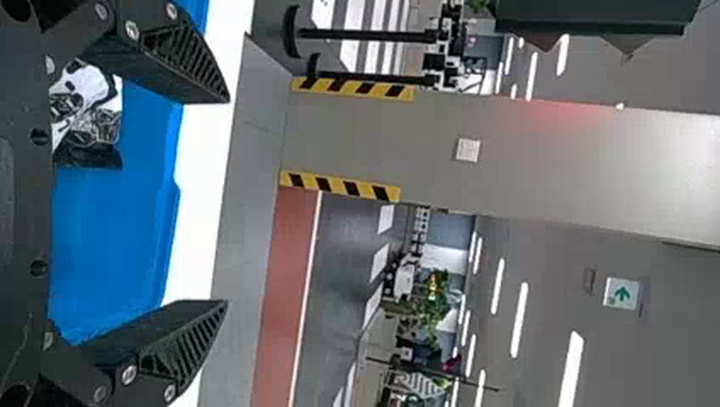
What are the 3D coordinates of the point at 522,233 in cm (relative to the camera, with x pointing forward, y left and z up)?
(707.1, -311.9, -60.2)

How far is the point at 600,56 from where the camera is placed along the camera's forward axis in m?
4.37

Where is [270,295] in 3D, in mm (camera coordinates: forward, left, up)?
(2781, 679, -713)

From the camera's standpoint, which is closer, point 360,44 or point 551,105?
point 551,105

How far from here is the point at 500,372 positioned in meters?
7.00

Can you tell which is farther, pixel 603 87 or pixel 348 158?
pixel 603 87

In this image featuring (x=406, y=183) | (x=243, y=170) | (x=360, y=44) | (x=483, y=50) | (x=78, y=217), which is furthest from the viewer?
(x=483, y=50)

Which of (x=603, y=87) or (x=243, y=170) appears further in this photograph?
(x=603, y=87)

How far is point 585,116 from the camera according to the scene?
2.03 metres

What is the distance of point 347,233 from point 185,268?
4238 millimetres

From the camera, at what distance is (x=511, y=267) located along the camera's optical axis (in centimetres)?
748.2

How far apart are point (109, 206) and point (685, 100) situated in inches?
141.66

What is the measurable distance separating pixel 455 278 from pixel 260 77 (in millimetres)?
13382

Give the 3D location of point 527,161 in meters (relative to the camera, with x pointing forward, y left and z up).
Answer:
(2.093, -0.952, 0.230)

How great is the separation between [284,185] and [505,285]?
653.4 centimetres

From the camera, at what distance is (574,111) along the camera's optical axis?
6.705 feet

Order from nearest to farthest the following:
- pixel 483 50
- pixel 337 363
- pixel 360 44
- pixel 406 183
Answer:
pixel 406 183, pixel 360 44, pixel 337 363, pixel 483 50

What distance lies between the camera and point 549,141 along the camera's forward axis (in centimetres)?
206.9

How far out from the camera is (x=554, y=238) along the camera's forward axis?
16.982 feet

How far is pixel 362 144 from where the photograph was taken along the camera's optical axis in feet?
7.56

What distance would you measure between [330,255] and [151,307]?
12.561ft

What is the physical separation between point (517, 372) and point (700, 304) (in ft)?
14.01

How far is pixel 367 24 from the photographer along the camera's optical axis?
13.420 feet
